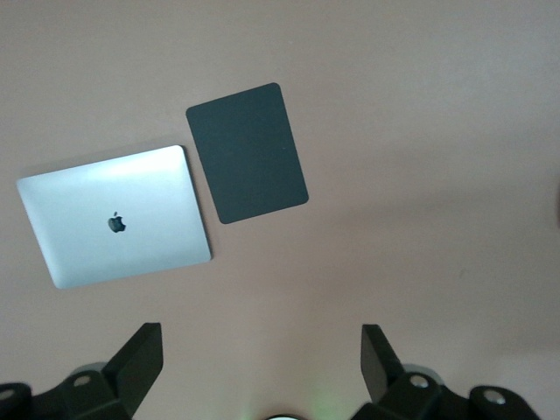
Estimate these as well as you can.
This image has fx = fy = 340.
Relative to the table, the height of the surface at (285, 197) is 0 centimetres.
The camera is 59 centimetres above the table.
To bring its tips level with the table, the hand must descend 44 centimetres.
